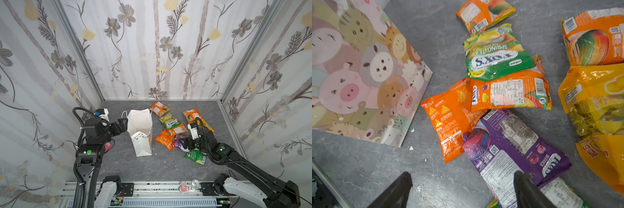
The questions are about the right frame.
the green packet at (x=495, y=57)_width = 12.5 cm.
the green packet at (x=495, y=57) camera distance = 27.0 cm.
